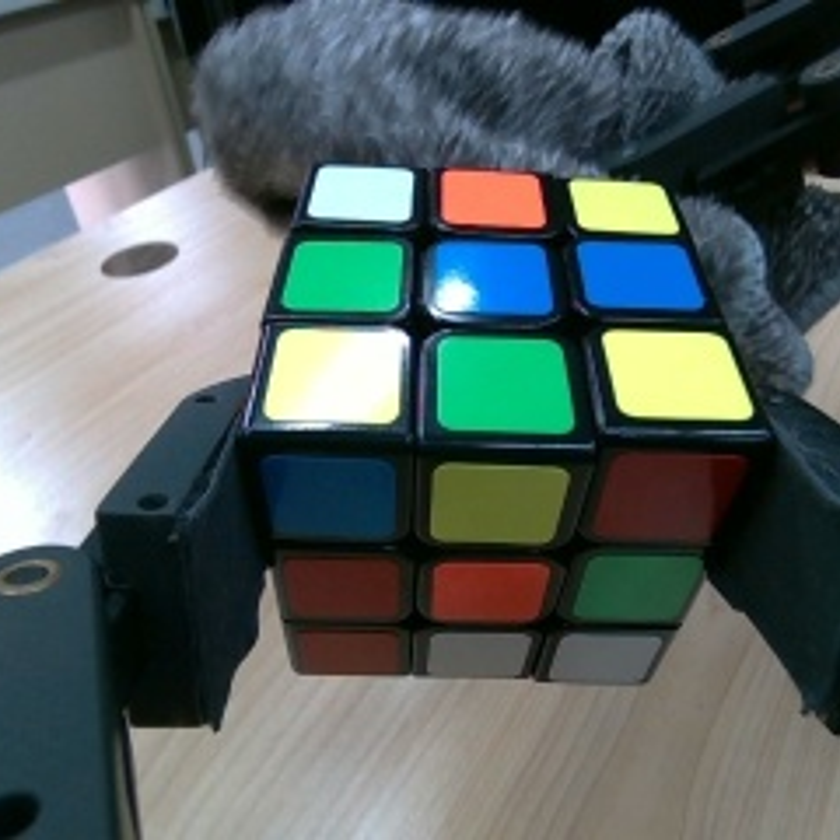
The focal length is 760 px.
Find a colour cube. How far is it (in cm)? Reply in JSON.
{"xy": [505, 432], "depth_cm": 8.2}
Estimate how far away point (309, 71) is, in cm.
14.4
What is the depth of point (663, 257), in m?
0.100
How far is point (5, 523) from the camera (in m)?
0.292
